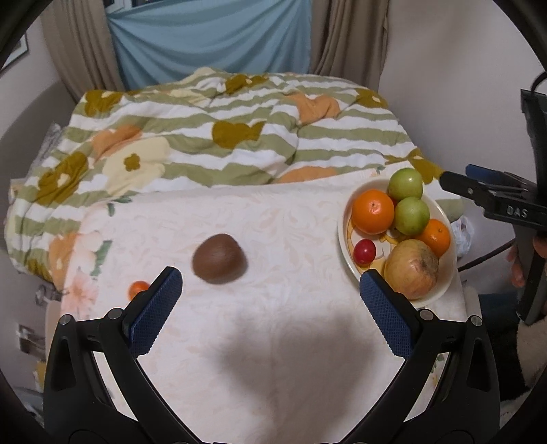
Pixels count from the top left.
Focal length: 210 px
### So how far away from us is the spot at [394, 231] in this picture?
27.1cm

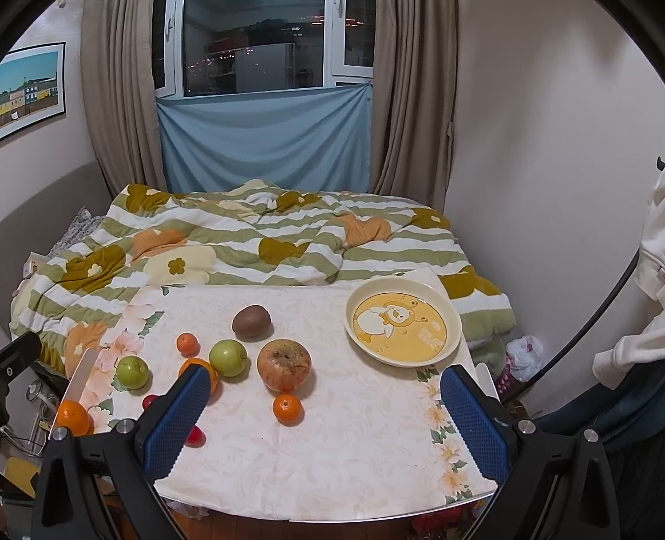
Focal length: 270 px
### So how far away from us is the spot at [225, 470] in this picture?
24.0cm

